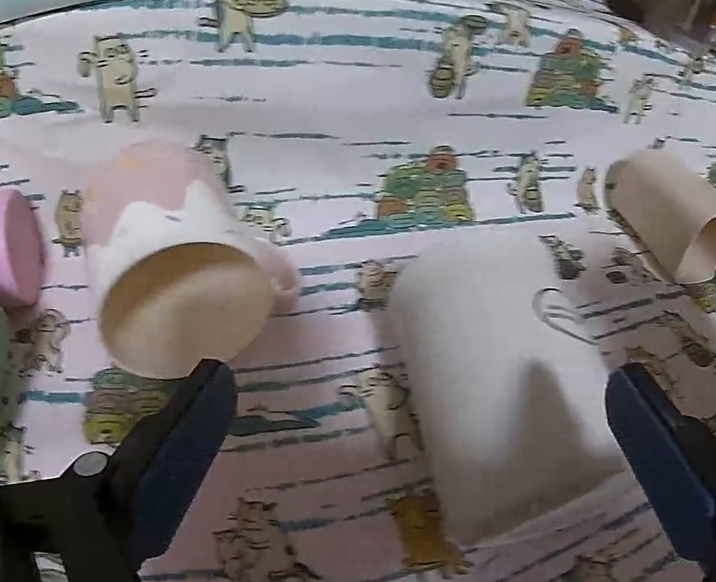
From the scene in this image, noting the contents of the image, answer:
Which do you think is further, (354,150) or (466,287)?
(354,150)

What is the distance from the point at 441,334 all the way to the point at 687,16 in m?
0.37

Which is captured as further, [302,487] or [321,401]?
[321,401]

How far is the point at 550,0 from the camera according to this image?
0.31 m

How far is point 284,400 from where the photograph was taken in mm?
219

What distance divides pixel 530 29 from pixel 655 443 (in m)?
0.27

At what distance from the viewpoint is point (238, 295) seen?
0.22 meters

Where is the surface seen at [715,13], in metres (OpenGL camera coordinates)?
(0.307, 0.234, -0.273)

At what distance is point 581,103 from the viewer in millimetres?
318

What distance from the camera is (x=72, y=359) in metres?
0.22

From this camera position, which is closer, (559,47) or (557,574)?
(557,574)

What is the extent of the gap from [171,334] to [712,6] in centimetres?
47.6

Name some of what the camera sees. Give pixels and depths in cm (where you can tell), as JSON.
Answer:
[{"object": "white mug", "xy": [497, 379], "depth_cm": 15.4}, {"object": "cartoon-print cloth", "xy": [341, 85], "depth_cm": 25.3}, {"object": "beige cup", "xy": [667, 209], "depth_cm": 30.3}, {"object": "pink-and-white cup", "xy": [171, 256]}]

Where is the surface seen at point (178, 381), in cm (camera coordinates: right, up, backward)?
(-8.8, -4.5, -21.8)

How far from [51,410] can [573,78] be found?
15.32 inches

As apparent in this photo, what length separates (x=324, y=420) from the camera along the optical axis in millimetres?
214

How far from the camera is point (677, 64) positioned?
1.041ft

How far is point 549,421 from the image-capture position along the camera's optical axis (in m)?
0.14
